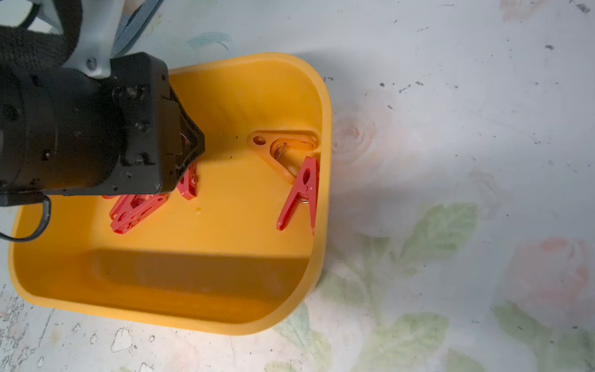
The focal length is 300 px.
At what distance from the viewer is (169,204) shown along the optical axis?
0.881 ft

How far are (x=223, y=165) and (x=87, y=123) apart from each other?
14.2 centimetres

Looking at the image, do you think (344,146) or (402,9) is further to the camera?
(402,9)

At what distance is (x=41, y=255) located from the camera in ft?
0.747

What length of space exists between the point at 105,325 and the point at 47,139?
20.2cm

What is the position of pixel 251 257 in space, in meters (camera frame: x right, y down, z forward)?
(-0.036, 0.053, 0.232)

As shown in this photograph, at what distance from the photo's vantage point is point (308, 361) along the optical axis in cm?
19.9

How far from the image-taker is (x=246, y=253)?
234 mm

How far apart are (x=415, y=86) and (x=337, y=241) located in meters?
0.126

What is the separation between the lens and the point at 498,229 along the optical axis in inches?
7.91

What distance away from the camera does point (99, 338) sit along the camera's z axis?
243 mm

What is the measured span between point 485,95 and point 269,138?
15.7cm

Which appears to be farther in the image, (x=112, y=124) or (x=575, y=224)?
(x=575, y=224)

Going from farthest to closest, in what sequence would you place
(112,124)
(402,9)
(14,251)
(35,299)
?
(402,9), (14,251), (35,299), (112,124)

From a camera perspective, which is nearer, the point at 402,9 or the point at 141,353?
the point at 141,353

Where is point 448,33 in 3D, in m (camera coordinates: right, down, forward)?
(0.114, -0.108, 0.258)

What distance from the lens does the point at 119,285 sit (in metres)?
0.252

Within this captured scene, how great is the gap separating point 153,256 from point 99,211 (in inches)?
3.13

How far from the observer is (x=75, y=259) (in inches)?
9.99

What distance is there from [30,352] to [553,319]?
1.359ft

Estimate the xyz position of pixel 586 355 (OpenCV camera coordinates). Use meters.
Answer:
(0.155, 0.086, 0.169)

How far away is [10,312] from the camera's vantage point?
0.914ft

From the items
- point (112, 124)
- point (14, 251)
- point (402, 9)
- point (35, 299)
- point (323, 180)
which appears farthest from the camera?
point (402, 9)
